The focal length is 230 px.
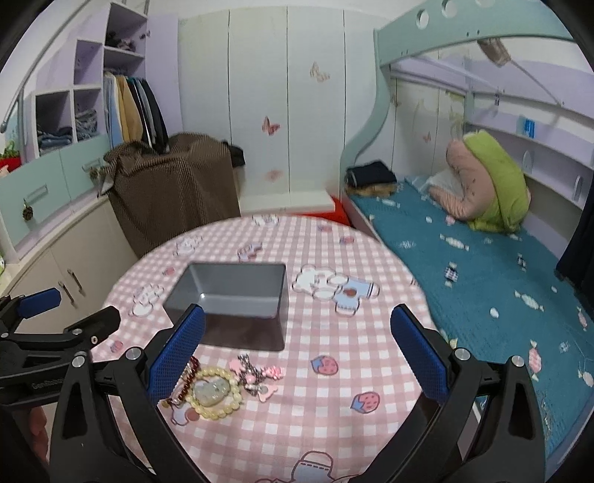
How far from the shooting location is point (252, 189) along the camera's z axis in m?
1.639

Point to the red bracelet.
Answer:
(184, 388)

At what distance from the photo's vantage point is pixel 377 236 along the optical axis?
1066 mm

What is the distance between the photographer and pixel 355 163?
157.2 cm

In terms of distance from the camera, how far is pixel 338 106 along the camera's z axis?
4.485ft

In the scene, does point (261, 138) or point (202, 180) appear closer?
point (202, 180)

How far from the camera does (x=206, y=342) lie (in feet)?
0.848

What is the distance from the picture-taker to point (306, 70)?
122.3 centimetres

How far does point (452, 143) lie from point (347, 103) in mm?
772

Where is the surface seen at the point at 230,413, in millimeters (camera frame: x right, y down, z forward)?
(-70, 181, 185)

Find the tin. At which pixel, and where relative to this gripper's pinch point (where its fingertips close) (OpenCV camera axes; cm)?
[230, 297], offset (-10.3, 5.0, 20.8)

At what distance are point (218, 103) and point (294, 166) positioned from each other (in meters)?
0.717

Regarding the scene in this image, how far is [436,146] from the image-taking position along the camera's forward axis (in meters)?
1.509

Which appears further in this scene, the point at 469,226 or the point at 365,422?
the point at 469,226

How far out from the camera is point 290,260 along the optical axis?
1.384 feet

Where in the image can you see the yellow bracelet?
(235, 404)

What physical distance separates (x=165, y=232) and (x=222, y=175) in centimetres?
40.5

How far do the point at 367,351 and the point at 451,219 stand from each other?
49.36 inches

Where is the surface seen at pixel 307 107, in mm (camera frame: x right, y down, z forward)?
(69, -908, 1364)

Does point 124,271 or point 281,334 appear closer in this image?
point 281,334
